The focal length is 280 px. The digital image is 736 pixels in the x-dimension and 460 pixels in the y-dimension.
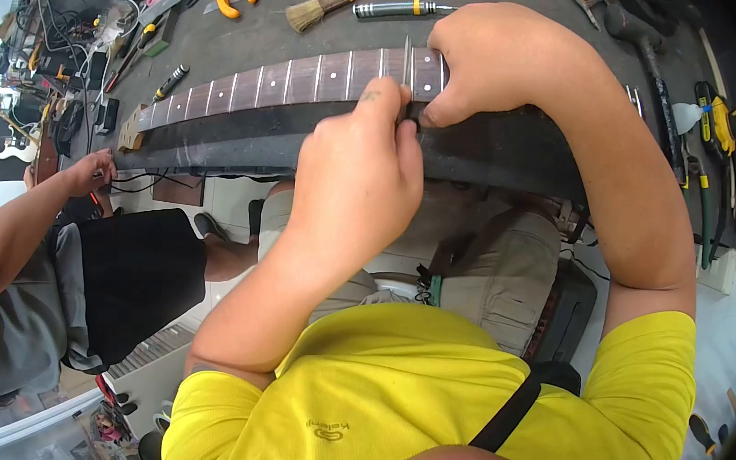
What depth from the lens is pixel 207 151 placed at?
31.6 centimetres

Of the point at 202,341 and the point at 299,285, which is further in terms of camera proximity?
the point at 202,341

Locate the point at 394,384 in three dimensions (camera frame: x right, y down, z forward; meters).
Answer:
(0.026, 0.138, 0.221)

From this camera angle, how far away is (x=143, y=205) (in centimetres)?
140.5

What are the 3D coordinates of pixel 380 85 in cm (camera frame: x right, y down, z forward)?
(0.9, -9.2, 16.1)

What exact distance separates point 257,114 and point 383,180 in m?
0.215

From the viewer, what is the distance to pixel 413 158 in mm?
190

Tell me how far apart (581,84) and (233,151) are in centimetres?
34.8

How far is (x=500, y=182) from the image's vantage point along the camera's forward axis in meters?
0.230

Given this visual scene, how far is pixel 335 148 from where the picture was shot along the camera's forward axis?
0.160 meters

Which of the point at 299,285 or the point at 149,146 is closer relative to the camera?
the point at 299,285

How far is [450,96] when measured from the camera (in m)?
0.185

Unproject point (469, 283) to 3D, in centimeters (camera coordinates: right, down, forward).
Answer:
(17.9, 9.3, 45.8)

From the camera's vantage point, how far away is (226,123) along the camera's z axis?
304mm

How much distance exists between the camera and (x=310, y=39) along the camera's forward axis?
0.264m

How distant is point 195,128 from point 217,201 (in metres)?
1.046

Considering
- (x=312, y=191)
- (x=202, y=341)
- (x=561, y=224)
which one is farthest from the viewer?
(x=561, y=224)

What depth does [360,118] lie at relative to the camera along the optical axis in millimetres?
154

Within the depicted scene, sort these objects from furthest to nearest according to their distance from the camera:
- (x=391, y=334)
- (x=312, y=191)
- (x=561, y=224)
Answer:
(x=561, y=224) → (x=391, y=334) → (x=312, y=191)

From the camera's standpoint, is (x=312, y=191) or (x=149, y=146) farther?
(x=149, y=146)

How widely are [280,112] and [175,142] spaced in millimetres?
198

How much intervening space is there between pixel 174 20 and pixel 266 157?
40.8cm

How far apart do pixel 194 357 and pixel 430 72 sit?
385 millimetres
